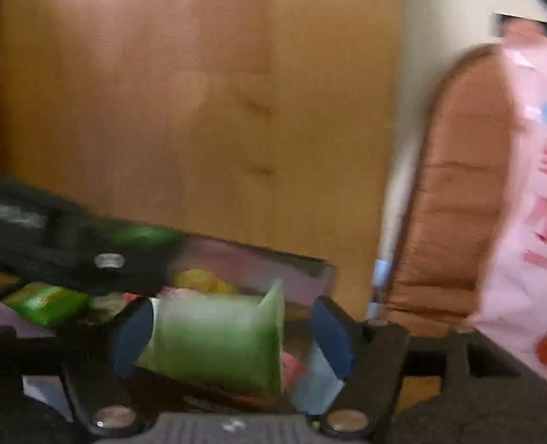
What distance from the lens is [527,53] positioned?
0.176m

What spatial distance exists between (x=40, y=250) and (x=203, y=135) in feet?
0.778

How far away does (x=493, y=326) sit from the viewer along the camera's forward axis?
22.9 cm

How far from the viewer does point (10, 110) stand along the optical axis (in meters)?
0.358

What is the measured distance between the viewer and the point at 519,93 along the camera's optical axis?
0.189m

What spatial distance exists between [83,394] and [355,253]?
28.9 cm

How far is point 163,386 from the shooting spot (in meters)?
0.120

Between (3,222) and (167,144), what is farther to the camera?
(167,144)

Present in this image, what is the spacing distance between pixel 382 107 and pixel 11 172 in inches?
15.92

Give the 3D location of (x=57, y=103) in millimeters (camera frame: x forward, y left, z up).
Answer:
(339, 214, 119)

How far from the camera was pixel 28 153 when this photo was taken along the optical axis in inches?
14.63

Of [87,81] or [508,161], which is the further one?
[87,81]

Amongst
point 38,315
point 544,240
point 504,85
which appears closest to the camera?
point 38,315

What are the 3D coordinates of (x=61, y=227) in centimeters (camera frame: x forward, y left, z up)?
(9.8, 5.8, -0.2)

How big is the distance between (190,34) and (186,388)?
25.7 cm

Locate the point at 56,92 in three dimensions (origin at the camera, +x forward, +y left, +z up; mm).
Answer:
(334, 213, 129)

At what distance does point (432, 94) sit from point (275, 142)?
0.415 ft

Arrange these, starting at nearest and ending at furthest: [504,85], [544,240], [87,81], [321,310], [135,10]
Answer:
[321,310] < [544,240] < [504,85] < [135,10] < [87,81]

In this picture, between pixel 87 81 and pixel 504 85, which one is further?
pixel 87 81

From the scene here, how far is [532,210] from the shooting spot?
19.3 centimetres

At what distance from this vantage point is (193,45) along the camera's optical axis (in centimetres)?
28.0

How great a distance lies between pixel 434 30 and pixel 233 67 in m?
0.154

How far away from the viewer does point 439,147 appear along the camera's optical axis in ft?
0.876
